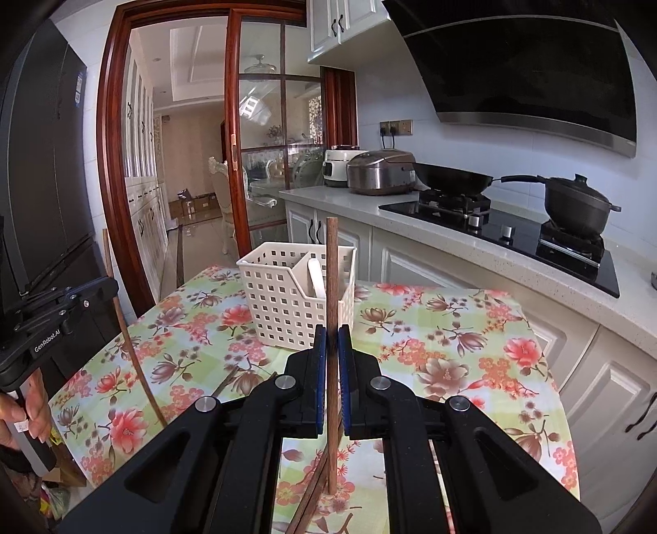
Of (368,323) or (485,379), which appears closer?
(485,379)

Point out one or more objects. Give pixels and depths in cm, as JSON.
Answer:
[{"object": "white utensil", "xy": [316, 277], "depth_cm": 36.6}]

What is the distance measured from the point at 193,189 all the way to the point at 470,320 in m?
6.030

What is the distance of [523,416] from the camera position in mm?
219

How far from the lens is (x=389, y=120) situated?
129.2 cm

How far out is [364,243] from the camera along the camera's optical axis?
2.971ft

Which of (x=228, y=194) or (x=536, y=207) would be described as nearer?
(x=536, y=207)

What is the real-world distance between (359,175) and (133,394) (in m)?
1.113

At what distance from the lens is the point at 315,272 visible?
36.9 centimetres

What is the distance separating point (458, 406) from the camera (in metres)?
0.065

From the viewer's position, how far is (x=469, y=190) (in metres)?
0.714

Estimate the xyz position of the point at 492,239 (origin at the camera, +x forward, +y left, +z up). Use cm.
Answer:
(53.2, -40.2, 7.8)

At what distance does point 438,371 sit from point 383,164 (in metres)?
0.948

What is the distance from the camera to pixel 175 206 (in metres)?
4.698

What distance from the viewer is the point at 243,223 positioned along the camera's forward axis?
58.03 inches

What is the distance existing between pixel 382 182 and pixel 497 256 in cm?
71.7

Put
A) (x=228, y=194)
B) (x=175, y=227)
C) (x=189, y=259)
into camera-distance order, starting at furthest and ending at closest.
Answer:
(x=175, y=227) > (x=189, y=259) > (x=228, y=194)

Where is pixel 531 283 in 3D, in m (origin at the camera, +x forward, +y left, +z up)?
(0.396, -0.409, -0.024)
